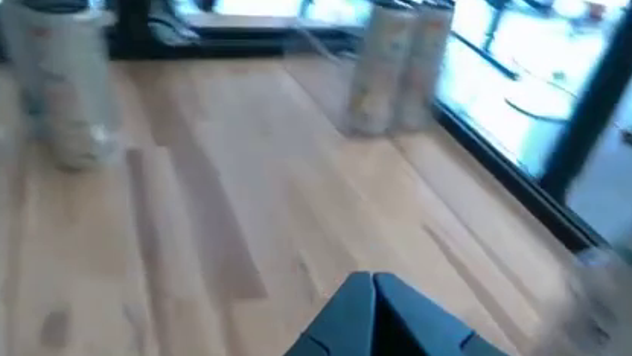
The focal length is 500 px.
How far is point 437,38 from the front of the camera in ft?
1.920

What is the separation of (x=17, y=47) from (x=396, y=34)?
37.1cm

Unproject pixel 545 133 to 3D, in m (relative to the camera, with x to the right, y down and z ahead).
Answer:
(1.229, -0.238, 2.632)

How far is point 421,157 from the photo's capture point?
611 millimetres

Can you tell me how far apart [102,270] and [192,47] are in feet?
1.400

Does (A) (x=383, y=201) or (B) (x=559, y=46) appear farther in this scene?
(B) (x=559, y=46)

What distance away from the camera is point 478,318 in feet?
1.348

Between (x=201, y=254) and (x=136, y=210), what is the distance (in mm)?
84

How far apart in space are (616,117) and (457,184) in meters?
1.369

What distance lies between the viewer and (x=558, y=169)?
1.781 m

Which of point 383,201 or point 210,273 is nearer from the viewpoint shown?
point 210,273

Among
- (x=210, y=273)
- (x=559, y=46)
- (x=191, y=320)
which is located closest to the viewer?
(x=191, y=320)

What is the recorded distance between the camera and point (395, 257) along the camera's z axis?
0.458m

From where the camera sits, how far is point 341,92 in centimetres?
64.5

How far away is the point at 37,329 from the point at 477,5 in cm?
386.0

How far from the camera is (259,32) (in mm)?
816

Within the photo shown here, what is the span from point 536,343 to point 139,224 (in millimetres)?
358

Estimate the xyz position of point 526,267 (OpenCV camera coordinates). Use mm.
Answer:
(204, 87, 472)

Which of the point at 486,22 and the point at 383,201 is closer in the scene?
the point at 383,201

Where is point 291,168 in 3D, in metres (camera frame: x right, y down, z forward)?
(-0.027, -0.010, 0.555)

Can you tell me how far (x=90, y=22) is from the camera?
425 millimetres

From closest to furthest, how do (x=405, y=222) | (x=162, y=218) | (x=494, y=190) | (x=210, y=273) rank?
1. (x=210, y=273)
2. (x=162, y=218)
3. (x=405, y=222)
4. (x=494, y=190)

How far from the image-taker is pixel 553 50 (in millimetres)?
3439
